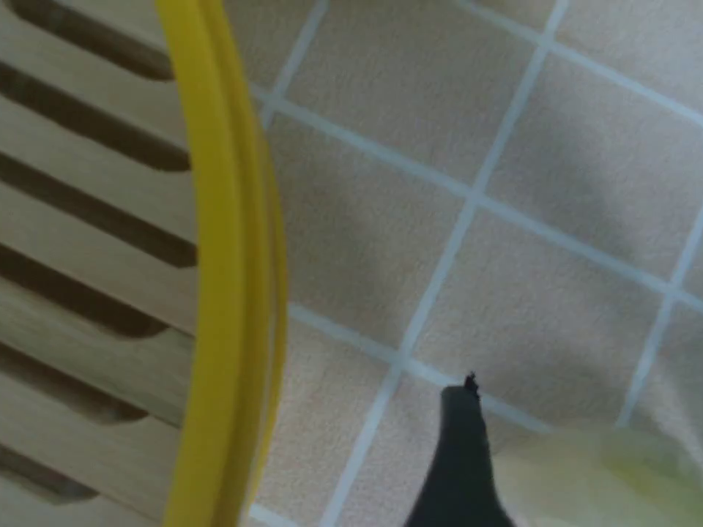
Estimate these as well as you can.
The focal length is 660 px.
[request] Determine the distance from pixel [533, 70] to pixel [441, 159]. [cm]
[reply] ~3.0 cm
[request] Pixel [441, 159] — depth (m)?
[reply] It's about 0.148 m away.
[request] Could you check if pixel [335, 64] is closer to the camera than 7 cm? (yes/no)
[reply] No.
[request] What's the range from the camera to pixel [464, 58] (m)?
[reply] I'd say 0.152 m.
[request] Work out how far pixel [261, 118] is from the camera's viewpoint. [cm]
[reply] The depth is 14.5 cm.
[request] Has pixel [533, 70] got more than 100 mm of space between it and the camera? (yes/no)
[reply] Yes.
